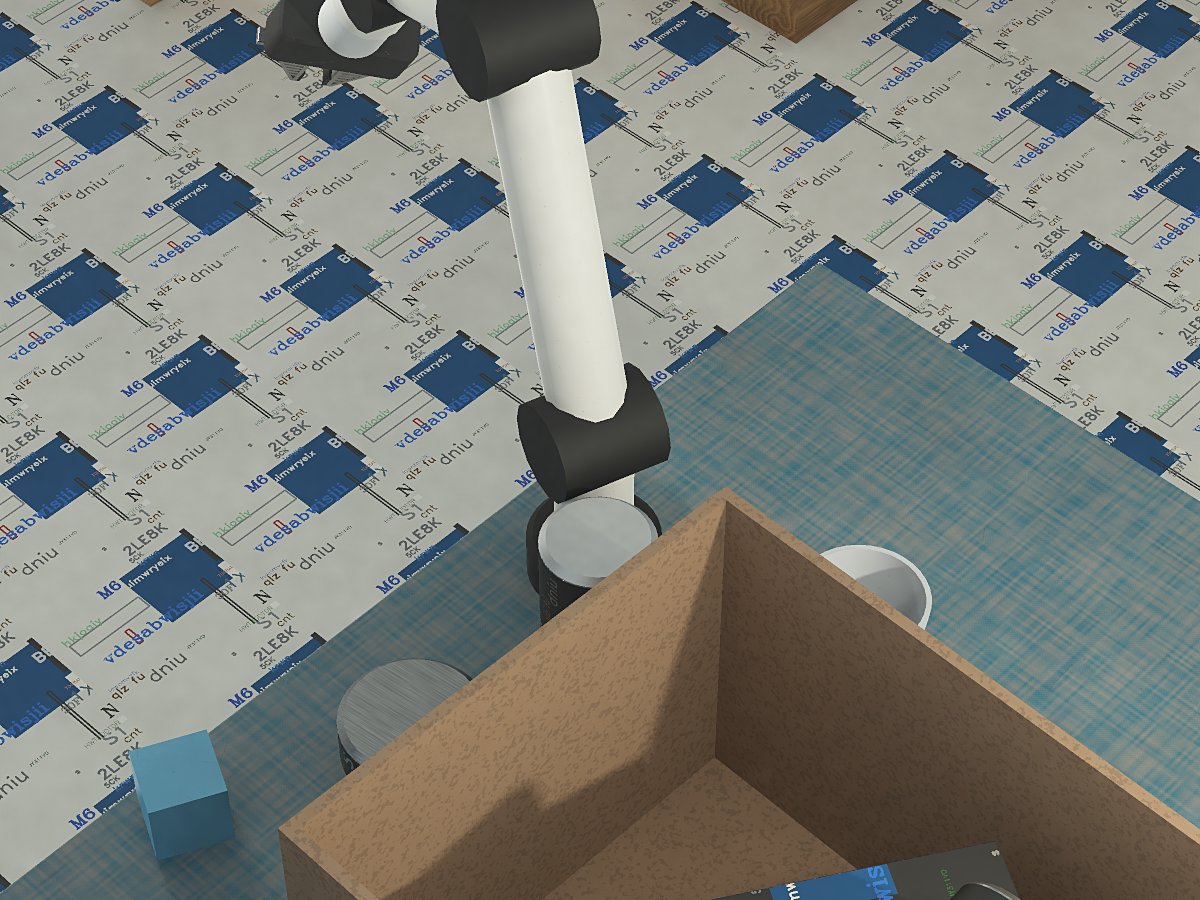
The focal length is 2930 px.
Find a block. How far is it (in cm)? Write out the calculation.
Pixel: (182, 794)
Edge pixels: (167, 741), (198, 848)
Apparent span = sqrt((198 - 167)^2 + (848 - 741)^2) = 111 px
Actual span ≈ 6.2 cm
Distance from the camera = focal length * actual span / apparent span = 2930 * 6.2 / 111 = 163.7 cm
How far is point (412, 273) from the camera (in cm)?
281.7
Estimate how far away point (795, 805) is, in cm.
160.8
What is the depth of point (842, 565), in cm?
163.6
